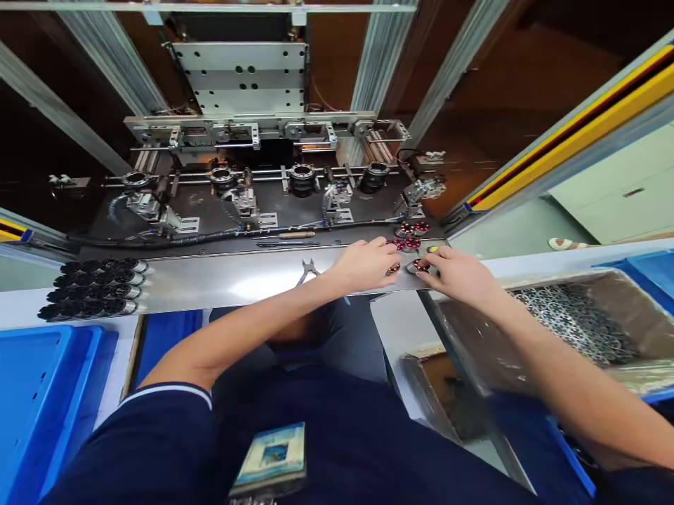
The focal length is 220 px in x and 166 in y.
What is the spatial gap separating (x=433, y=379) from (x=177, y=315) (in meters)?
1.130

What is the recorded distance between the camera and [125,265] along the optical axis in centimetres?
39.3

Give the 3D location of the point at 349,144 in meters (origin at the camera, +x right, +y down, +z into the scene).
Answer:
(0.056, -0.734, 1.156)

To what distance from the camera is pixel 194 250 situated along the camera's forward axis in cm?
44.7

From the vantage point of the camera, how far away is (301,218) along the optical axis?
0.531 metres

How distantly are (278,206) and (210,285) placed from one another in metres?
0.682

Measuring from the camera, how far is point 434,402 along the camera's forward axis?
89.8 centimetres

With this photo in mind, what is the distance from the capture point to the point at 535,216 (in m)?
1.890

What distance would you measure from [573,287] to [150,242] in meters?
1.044

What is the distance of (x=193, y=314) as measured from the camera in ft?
2.893

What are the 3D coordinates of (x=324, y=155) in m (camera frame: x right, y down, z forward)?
(-0.107, -0.986, 1.695)

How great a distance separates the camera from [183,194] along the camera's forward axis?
52.0cm

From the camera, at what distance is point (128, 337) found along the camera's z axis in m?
0.464

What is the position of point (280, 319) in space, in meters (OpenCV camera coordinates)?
(-0.084, 0.130, 0.311)

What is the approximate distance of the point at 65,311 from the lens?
1.118ft
